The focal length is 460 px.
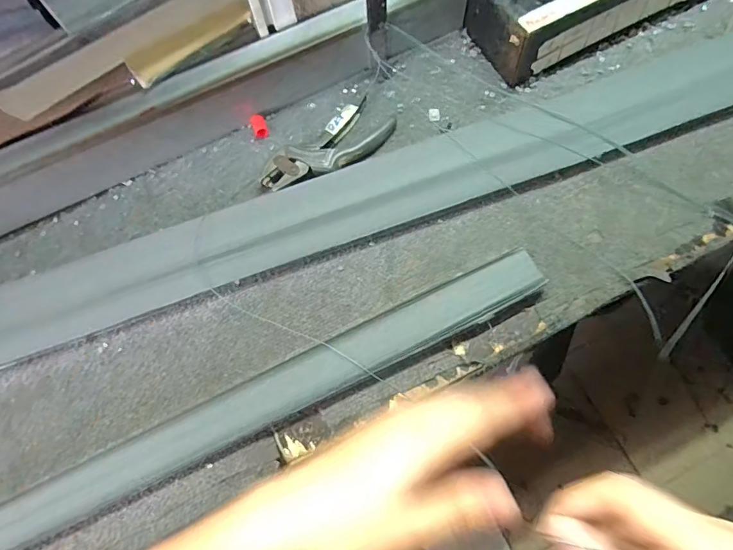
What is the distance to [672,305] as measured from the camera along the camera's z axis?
1.459 metres

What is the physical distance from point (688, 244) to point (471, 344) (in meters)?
0.270

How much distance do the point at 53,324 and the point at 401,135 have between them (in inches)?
18.27

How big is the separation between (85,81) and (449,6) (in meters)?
0.447

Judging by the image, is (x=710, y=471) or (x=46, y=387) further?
(x=710, y=471)

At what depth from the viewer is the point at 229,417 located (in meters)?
0.449

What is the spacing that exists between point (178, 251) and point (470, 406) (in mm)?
386

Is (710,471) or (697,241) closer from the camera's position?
(697,241)

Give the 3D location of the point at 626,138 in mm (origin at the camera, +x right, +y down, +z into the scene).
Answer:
(302, -159, 533)

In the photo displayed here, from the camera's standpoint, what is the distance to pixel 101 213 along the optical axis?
1.878ft

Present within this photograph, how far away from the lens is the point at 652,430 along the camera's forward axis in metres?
1.387

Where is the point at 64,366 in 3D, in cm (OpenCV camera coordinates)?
(-33.2, 10.1, 50.5)

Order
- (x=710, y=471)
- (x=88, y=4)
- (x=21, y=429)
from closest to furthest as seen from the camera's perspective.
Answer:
(x=88, y=4) < (x=21, y=429) < (x=710, y=471)

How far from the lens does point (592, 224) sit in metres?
0.526

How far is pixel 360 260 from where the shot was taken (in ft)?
1.698

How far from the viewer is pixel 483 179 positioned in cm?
52.7

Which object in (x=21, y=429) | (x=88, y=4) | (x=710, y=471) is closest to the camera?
(x=88, y=4)

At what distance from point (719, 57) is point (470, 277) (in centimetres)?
46.3

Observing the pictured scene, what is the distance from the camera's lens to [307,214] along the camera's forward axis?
1.724 feet

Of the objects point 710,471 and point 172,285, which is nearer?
point 172,285

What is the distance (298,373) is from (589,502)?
29.9 cm

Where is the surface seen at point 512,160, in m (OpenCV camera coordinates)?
(0.169, -0.132, 0.532)

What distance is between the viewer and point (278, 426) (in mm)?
455
